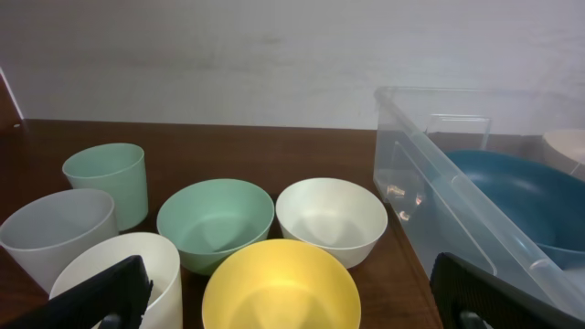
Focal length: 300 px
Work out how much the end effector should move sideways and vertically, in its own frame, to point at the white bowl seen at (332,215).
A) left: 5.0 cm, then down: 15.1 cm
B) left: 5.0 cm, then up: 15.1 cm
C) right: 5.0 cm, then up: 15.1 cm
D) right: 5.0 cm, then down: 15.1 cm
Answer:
D
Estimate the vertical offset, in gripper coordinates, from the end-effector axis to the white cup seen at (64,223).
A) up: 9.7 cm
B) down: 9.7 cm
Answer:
B
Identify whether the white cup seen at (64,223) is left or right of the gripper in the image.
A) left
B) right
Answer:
A
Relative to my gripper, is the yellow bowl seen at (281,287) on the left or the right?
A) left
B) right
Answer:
A
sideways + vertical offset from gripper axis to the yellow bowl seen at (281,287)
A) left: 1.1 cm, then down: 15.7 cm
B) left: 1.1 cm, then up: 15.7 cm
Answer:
A
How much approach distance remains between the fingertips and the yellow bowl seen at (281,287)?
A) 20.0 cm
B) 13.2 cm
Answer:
B
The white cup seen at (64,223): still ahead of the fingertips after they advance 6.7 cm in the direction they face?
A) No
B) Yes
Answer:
B
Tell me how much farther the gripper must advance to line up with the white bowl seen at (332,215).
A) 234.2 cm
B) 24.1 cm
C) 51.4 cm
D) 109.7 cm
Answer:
B
